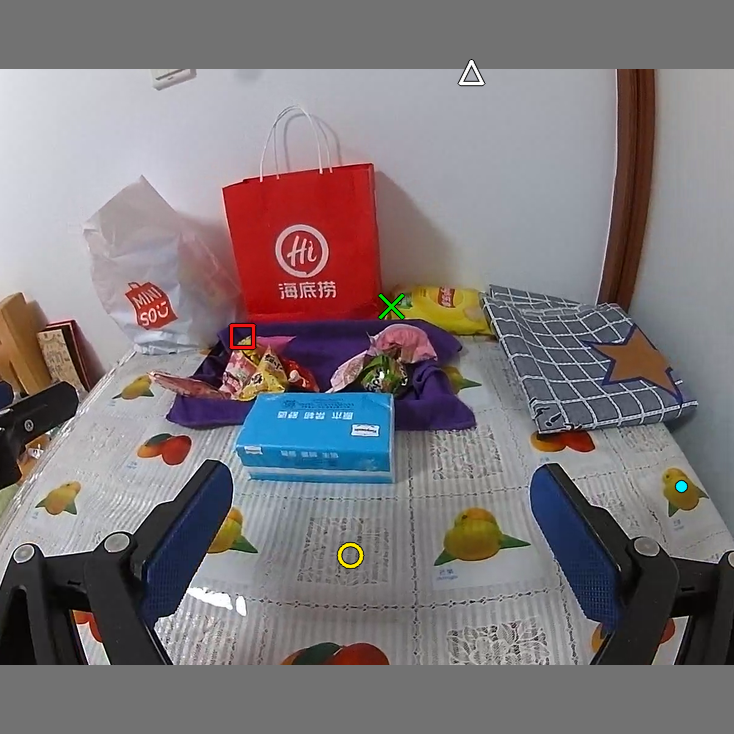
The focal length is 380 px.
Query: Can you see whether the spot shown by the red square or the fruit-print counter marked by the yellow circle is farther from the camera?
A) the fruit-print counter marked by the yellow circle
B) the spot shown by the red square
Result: B) the spot shown by the red square
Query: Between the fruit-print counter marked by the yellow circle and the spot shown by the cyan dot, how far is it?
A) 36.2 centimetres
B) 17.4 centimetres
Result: A) 36.2 centimetres
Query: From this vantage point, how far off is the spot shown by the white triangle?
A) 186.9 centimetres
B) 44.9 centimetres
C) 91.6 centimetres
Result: B) 44.9 centimetres
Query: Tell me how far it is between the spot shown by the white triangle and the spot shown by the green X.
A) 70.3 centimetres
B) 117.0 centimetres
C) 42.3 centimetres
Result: C) 42.3 centimetres
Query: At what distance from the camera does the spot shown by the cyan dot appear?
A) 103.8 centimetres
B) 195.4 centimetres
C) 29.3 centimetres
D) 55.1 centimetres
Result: C) 29.3 centimetres
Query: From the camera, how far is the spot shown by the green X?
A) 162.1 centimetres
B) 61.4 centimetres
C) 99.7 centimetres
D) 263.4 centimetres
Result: B) 61.4 centimetres
